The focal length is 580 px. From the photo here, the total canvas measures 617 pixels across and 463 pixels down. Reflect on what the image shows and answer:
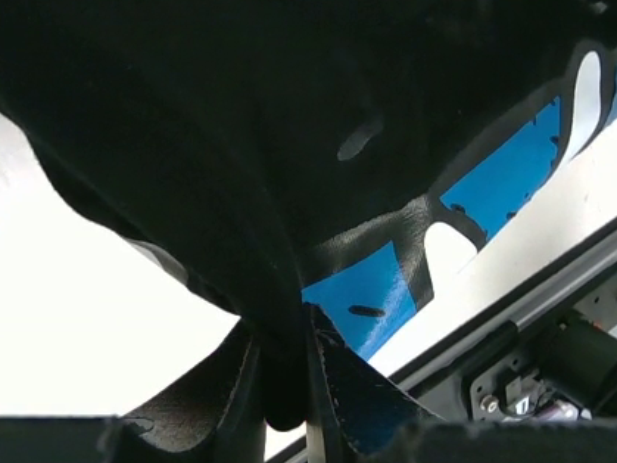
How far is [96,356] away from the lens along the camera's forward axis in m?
0.274

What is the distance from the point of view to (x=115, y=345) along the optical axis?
277 millimetres

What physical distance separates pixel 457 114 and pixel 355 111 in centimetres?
4.1

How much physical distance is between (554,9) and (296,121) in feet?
0.371

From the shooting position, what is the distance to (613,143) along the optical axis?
17.40 inches

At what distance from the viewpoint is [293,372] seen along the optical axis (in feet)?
0.387

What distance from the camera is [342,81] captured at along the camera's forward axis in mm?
182

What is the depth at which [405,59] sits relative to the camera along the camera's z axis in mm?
193

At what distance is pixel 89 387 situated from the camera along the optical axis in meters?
0.278

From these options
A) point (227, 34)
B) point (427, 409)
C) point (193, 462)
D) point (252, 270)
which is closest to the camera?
point (193, 462)

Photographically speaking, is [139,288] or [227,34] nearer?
[227,34]

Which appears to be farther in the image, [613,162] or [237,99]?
[613,162]

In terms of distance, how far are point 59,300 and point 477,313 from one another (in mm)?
300

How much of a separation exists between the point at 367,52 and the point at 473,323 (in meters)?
0.305

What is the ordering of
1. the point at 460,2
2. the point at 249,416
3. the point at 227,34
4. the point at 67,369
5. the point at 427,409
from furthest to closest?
the point at 427,409 → the point at 67,369 → the point at 460,2 → the point at 227,34 → the point at 249,416

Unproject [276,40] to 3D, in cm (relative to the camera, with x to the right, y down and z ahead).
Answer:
(-1.0, -5.6, 17.2)

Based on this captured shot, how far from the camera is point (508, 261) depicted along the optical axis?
0.430m

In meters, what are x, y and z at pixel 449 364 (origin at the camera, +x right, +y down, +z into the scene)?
(0.107, 0.101, 0.440)

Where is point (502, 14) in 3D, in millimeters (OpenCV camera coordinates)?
(69, -77, 209)

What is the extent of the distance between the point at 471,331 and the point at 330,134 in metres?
0.304

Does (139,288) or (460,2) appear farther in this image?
(139,288)

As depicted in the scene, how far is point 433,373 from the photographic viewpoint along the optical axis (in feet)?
1.418

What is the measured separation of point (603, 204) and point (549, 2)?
11.82 inches
